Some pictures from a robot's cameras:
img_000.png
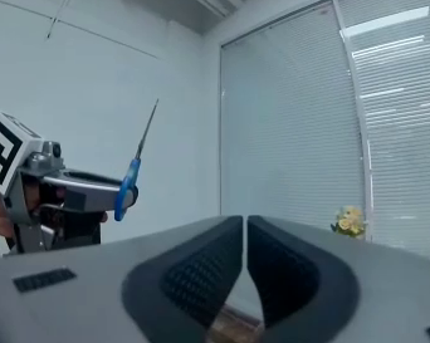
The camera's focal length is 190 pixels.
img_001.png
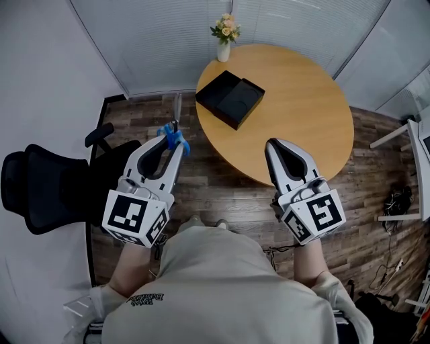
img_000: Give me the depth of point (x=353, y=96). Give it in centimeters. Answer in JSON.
{"value_cm": 83.2}
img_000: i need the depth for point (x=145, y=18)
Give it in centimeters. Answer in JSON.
{"value_cm": 132.3}
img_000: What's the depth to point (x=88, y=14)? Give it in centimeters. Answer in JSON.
{"value_cm": 103.7}
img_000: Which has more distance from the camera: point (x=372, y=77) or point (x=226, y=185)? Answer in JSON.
{"value": "point (x=226, y=185)"}
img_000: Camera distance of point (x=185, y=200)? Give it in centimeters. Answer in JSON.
{"value_cm": 160.6}
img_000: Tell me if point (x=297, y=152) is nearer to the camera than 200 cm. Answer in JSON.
{"value": true}
